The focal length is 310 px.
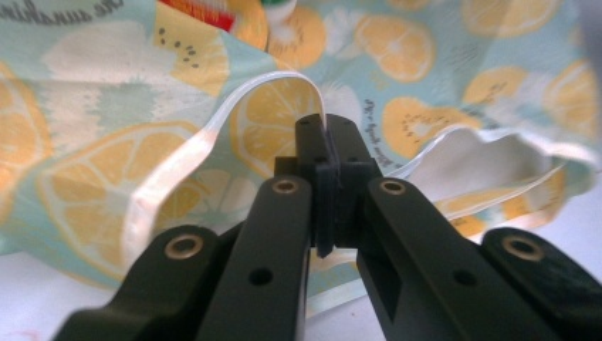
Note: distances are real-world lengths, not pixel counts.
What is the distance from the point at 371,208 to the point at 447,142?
0.101 meters

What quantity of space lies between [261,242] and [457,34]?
17.4 centimetres

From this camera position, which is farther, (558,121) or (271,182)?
(558,121)

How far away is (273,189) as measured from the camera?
0.267 ft

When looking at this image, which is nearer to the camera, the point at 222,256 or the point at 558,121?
the point at 222,256

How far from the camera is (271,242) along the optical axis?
63 millimetres

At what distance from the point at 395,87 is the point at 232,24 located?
0.300 feet

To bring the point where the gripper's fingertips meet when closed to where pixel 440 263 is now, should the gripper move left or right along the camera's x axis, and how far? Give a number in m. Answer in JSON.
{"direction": "right", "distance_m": 0.021}

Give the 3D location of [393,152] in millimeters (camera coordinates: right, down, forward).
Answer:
(48, -9, 158)

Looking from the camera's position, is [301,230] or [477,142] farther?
[477,142]

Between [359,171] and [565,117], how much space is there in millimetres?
129

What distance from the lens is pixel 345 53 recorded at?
169 mm

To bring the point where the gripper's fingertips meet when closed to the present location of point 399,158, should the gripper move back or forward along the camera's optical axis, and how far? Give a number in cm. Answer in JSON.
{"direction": "forward", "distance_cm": 5.0}

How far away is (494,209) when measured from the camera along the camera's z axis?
153mm

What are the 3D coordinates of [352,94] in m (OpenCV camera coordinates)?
(0.027, -0.040, 0.163)

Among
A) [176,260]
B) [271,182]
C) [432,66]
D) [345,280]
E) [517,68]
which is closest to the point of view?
[176,260]

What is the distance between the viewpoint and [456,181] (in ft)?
0.524

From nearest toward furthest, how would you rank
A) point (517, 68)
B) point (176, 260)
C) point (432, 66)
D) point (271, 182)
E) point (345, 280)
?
point (176, 260)
point (271, 182)
point (345, 280)
point (517, 68)
point (432, 66)

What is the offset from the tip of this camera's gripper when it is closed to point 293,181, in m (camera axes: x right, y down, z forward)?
(-0.007, 0.008, -0.022)

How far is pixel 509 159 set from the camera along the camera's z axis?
0.513ft

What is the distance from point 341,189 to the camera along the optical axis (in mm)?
89

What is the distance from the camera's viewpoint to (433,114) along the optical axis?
0.168 metres

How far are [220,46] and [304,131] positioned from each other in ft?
0.122

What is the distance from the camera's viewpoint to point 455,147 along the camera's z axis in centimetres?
15.9

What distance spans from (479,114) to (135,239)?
0.559ft

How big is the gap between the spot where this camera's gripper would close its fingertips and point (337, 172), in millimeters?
21

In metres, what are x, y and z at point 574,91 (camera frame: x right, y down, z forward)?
(0.134, -0.039, 0.150)
